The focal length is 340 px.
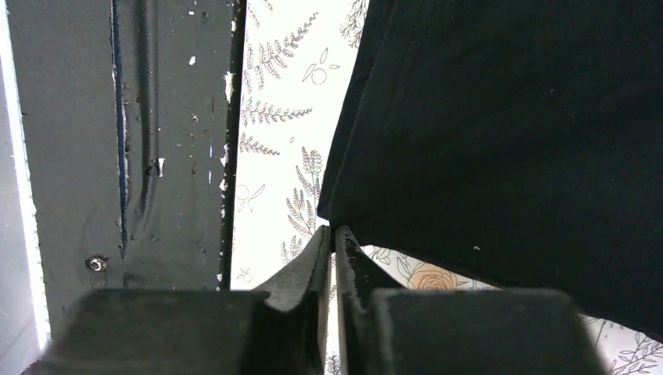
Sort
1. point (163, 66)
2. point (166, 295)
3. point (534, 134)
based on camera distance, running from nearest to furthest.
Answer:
point (166, 295), point (534, 134), point (163, 66)

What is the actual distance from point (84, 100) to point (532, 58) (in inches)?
8.65

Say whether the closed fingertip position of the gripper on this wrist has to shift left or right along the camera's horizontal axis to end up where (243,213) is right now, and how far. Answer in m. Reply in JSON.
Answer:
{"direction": "left", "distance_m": 0.050}

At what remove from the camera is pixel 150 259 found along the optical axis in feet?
0.66

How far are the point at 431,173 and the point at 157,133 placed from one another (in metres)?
0.14

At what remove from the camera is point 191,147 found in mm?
180

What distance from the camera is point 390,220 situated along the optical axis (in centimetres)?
16.8

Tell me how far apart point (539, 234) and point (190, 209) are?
0.18 m

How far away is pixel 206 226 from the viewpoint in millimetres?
191

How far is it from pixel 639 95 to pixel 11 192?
32.8 cm

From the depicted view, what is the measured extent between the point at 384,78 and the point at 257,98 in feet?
0.21

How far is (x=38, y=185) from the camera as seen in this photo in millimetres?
196

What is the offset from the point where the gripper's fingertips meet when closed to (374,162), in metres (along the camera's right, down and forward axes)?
(0.020, -0.032, 0.013)

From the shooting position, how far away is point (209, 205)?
188mm

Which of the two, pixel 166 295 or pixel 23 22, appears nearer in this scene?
pixel 166 295

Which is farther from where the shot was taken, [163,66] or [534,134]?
[163,66]

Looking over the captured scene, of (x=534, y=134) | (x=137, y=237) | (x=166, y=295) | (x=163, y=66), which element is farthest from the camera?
(x=137, y=237)

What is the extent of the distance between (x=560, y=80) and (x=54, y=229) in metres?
0.28

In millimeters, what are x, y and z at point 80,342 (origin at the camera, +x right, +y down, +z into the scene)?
(-23, 14, 31)

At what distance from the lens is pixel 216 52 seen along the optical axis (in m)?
0.17

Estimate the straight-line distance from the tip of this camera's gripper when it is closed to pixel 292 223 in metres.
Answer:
0.04

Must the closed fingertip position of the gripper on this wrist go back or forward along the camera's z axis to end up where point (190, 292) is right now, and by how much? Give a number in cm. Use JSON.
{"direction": "back", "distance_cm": 11.5}

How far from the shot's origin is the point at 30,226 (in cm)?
20.5

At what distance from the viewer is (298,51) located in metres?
0.16

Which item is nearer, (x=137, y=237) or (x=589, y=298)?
(x=589, y=298)

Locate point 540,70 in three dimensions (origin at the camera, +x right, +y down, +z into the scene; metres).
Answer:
(0.088, -0.051, 0.142)

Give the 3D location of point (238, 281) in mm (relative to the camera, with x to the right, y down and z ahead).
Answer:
(-57, 53, 200)
